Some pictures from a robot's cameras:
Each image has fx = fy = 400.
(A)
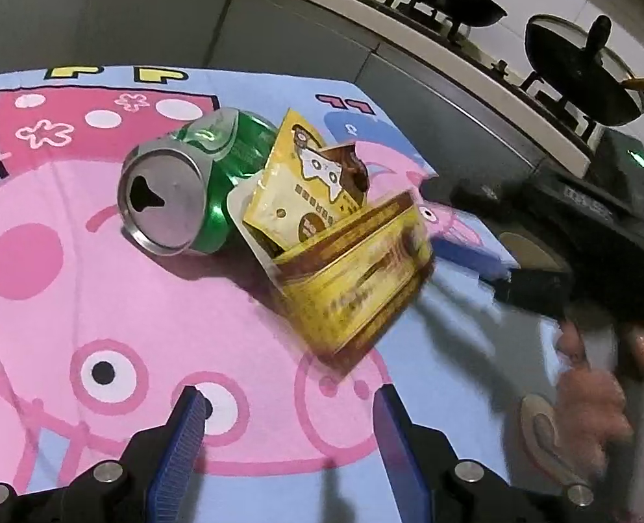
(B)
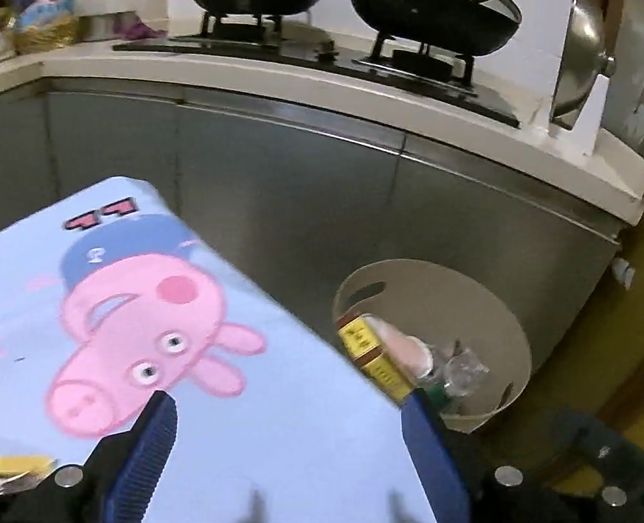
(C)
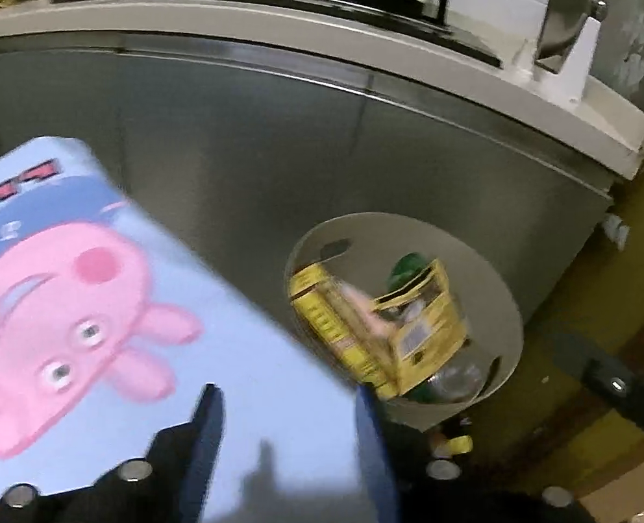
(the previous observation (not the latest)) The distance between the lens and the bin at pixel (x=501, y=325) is 0.416 m.
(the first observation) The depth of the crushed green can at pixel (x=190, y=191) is 0.175 m.
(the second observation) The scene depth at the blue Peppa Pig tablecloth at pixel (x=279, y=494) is 0.202 m.
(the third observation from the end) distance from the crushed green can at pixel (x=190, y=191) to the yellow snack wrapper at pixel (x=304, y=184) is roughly 0.065 m
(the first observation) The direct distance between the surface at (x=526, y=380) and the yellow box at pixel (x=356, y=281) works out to 0.190 m.
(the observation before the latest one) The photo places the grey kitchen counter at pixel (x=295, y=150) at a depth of 0.588 m.
